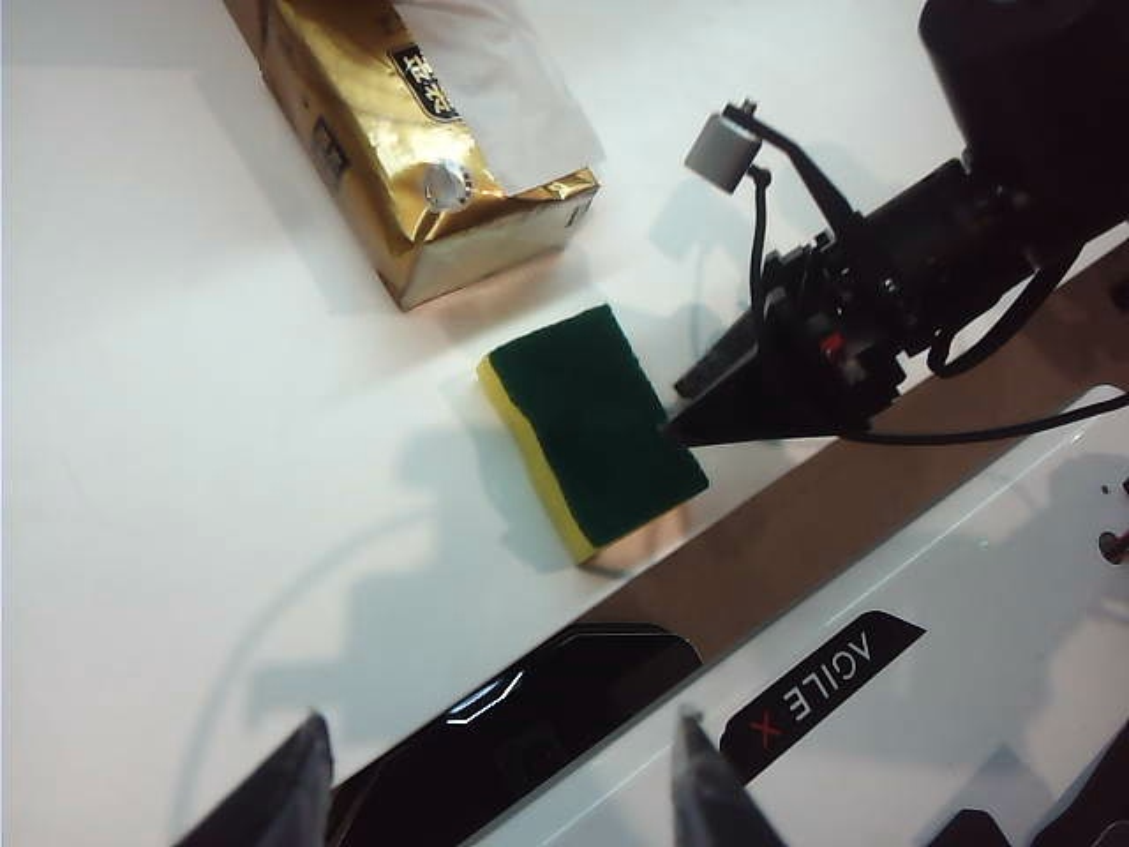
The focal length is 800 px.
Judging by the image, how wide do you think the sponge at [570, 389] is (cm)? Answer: Probably around 7.0 cm.
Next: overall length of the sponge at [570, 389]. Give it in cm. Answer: Around 10.2 cm, longest side.
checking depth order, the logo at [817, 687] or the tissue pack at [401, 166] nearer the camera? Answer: That's the tissue pack.
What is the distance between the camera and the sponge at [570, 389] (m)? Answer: Roughly 0.369 m from the viewpoint.
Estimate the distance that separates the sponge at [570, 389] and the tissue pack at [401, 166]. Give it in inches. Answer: approx 4.7 in
